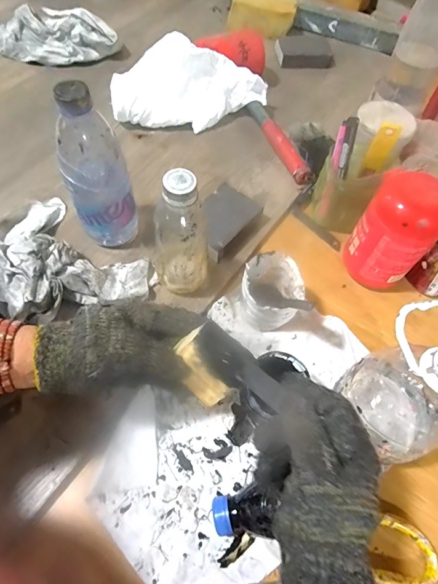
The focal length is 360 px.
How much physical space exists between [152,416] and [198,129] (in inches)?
17.64

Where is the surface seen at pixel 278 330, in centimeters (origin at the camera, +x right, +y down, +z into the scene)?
(7.2, 4.6, 43.5)

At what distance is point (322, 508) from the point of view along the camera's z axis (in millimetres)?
214

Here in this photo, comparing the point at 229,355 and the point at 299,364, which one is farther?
the point at 299,364

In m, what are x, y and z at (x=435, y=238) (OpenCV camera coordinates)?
(0.231, -0.057, 0.388)

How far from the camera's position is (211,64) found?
0.57 metres

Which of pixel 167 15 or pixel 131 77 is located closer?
pixel 131 77

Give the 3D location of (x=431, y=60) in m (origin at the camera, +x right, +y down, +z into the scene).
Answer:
(0.311, -0.339, 0.532)

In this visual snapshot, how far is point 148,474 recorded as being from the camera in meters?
0.36

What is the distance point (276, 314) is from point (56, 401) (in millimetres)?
245

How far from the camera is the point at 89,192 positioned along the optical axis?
39.9cm

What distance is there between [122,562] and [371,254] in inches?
15.91

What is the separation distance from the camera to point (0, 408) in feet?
1.21

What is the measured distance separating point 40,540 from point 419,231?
0.47 meters

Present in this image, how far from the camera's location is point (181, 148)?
0.57m

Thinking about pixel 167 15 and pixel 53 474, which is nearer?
pixel 53 474

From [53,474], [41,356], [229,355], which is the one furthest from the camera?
[53,474]

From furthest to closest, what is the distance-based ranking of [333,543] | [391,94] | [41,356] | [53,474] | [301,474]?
1. [391,94]
2. [53,474]
3. [41,356]
4. [301,474]
5. [333,543]

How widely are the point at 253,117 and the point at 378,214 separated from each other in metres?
0.32

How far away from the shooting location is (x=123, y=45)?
2.236 feet

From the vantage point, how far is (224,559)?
325mm

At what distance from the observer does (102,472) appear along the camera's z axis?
35.7 cm

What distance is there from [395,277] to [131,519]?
39.6 centimetres
